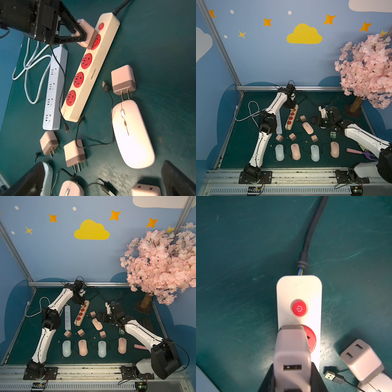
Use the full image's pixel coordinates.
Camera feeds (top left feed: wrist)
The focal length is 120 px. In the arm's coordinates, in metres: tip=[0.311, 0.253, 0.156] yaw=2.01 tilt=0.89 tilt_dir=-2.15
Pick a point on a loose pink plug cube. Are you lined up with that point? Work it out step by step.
Loose pink plug cube: at (123, 79)
Spot straight below the gripper: (142, 154)
Gap right in the image ≈ -0.022 m
Gap up in the image ≈ 0.125 m
Image right, in the arm's axes = (cos(yaw), sin(yaw)) = (cos(2.01), sin(2.01)) = (-0.425, 0.905)
Image up, in the arm's axes = (-sin(yaw), cos(yaw)) = (-0.905, -0.425)
Move = gap right × image right + gap up × image up = -0.022 × (-0.425, 0.905) + 0.125 × (-0.905, -0.425) = (-0.104, -0.073) m
New position = tip + move = (0.311, 0.253) + (-0.104, -0.073) = (0.207, 0.180) m
Distance to move = √((-0.104)² + (-0.073)²) = 0.127 m
Lined up (within 0.02 m)? 0.127 ≥ 0.02, so no
